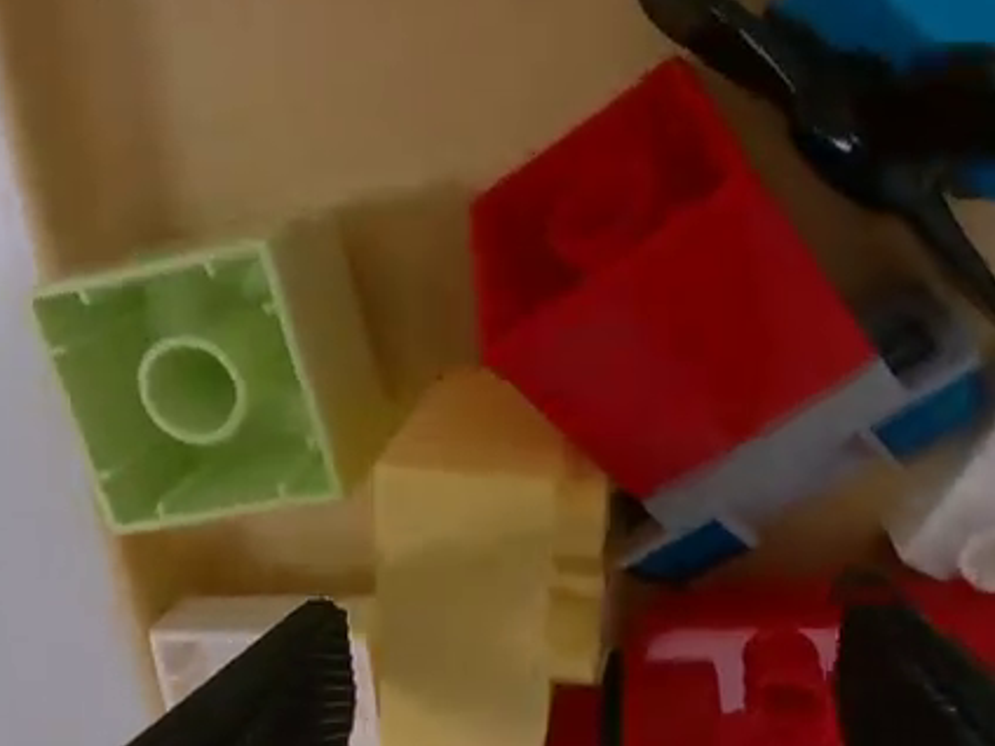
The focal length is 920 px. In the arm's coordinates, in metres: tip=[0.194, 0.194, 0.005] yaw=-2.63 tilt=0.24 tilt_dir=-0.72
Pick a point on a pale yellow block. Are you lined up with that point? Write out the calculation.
Pale yellow block: at (468, 608)
Spot straight below the gripper: (604, 593)
Gap right in the picture ~ -0.016 m
Gap up in the picture ~ -0.001 m
Picture right, in the arm's axes = (cos(yaw), sin(yaw)) = (cos(-2.63), sin(-2.63)) = (-0.872, -0.490)
Picture up, in the arm's axes = (-sin(yaw), cos(yaw)) = (0.490, -0.872)
Move = gap right * picture right + gap up * picture up = -0.016 * (-0.872, -0.490) + (-0.001) * (0.490, -0.872) = (0.013, 0.009) m
New position = tip + move = (0.194, 0.194) + (0.013, 0.009) = (0.207, 0.203) m
Distance to move = sqrt(0.013**2 + 0.009**2) = 0.016 m
Lined up (within 0.02 m)? 0.016 < 0.02, so yes
